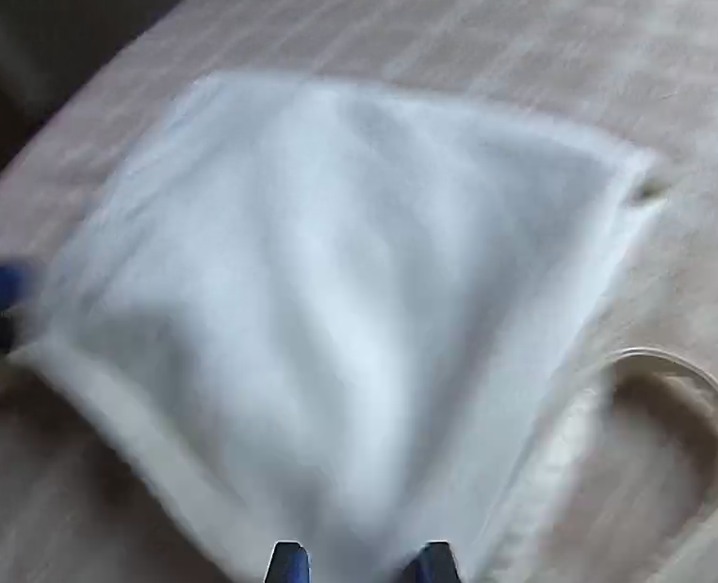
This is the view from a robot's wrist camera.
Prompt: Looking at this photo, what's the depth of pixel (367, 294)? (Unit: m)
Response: About 0.159 meters.

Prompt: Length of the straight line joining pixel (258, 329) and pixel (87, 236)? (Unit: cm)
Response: About 10.6 centimeters.

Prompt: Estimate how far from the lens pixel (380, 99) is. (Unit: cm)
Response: About 20.6 centimeters.

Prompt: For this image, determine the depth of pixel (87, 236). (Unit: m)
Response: About 0.216 meters.

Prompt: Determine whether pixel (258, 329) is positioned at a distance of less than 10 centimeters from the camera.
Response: No.

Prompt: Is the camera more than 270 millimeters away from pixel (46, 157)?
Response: Yes.

